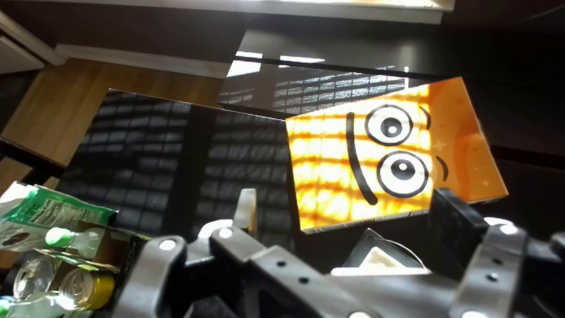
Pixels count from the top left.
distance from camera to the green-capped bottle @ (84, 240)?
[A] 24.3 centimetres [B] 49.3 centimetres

B

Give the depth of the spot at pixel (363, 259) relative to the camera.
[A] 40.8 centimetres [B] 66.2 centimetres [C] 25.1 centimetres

A

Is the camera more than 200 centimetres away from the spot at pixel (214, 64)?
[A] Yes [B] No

B

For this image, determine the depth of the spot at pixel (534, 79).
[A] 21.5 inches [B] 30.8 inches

B

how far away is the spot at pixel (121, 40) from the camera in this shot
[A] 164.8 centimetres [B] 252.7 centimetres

A

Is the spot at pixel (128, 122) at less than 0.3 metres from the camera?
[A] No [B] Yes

A

